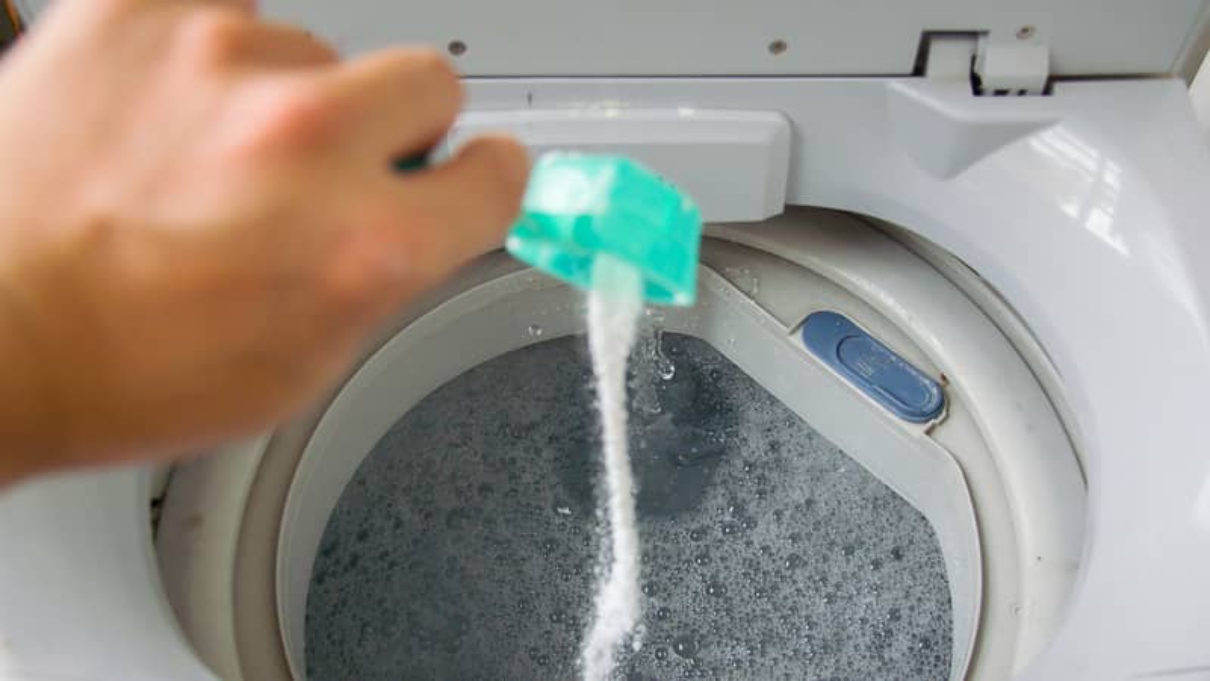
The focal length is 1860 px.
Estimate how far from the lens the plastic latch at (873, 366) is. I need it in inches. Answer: around 37.5 inches
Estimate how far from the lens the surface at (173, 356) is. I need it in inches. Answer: around 19.9 inches
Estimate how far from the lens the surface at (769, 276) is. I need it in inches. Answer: around 39.0 inches
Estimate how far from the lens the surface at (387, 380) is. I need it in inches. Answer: around 38.8 inches
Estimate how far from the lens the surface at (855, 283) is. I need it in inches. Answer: around 37.5 inches
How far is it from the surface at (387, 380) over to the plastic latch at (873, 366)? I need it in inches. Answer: around 10.0 inches
